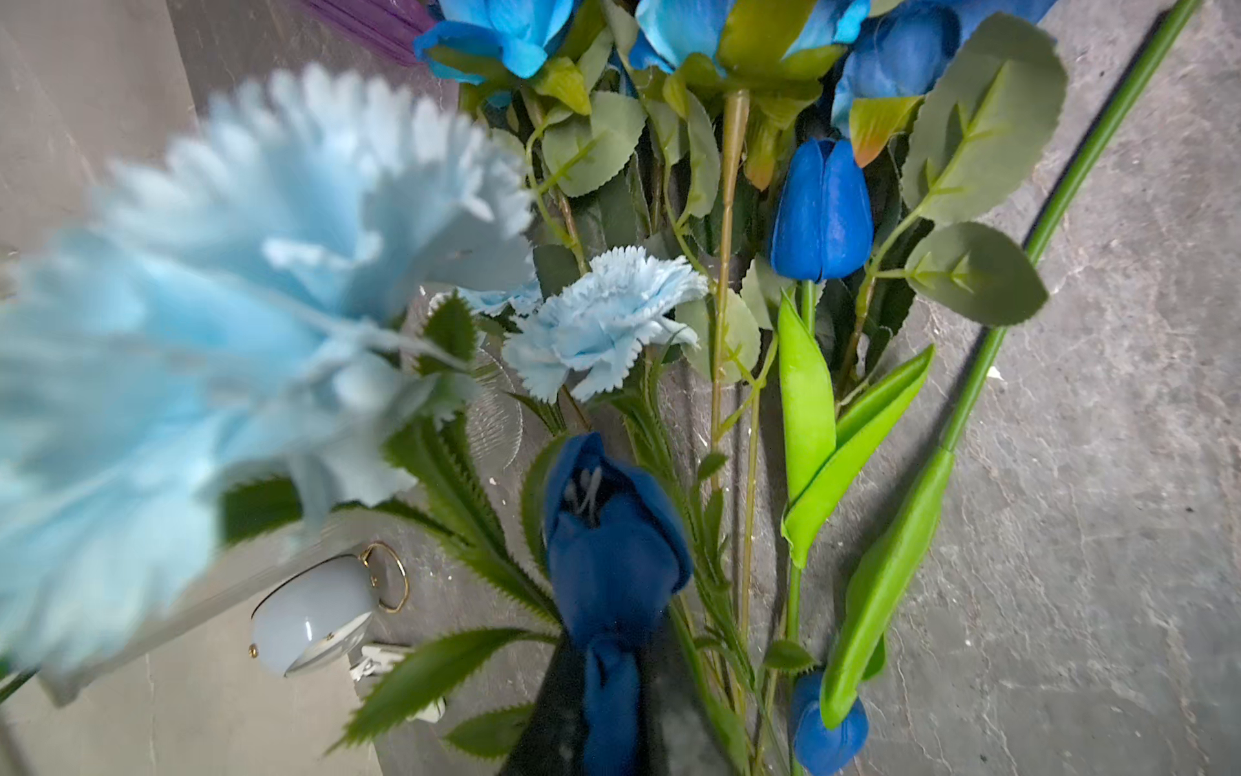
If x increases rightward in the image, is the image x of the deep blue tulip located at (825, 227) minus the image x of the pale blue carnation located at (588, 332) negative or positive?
positive
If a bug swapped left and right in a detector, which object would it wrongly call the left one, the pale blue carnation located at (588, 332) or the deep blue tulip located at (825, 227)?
the deep blue tulip
